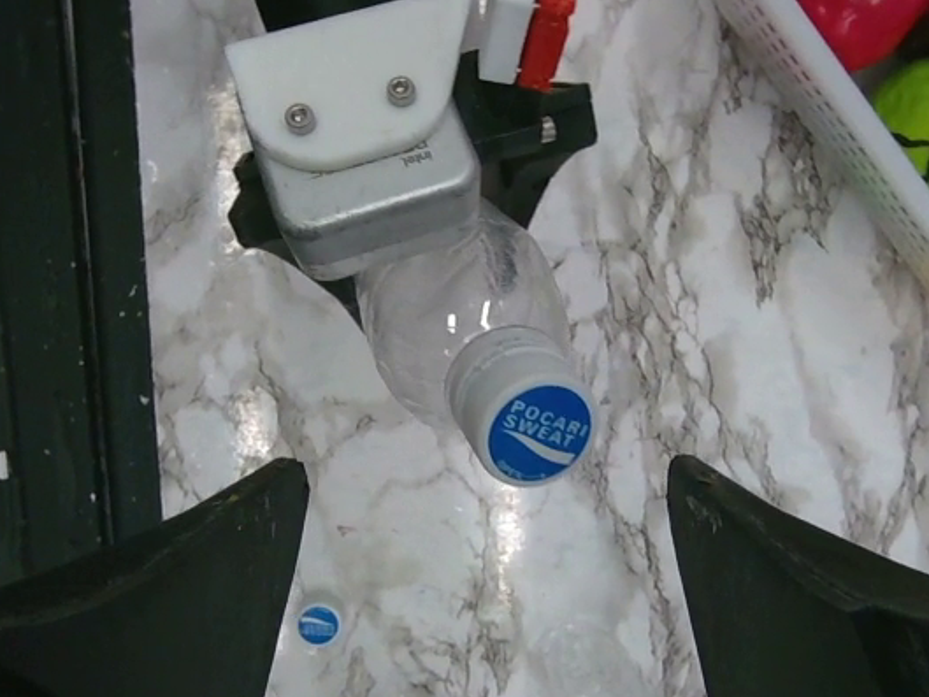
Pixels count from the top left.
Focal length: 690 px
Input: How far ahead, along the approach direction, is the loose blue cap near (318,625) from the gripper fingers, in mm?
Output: 78 millimetres
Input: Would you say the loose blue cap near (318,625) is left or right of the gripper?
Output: left
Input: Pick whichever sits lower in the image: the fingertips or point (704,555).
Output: point (704,555)
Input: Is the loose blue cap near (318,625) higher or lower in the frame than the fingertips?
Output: lower
